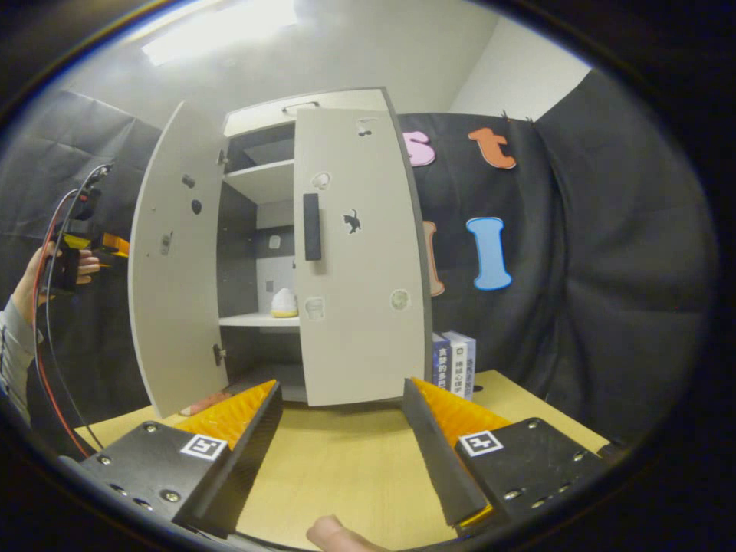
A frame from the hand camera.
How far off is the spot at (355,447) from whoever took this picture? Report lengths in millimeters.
The spot at (355,447) appears at a camera distance of 399 millimeters.
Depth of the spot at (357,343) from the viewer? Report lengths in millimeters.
Along the camera's viewing axis, the spot at (357,343) is 437 millimeters out.
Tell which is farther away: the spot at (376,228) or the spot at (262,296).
Between the spot at (376,228) and the spot at (262,296), the one lying at greater depth is the spot at (262,296).
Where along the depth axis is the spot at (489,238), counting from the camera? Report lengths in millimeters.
The spot at (489,238) sits 869 millimeters from the camera.
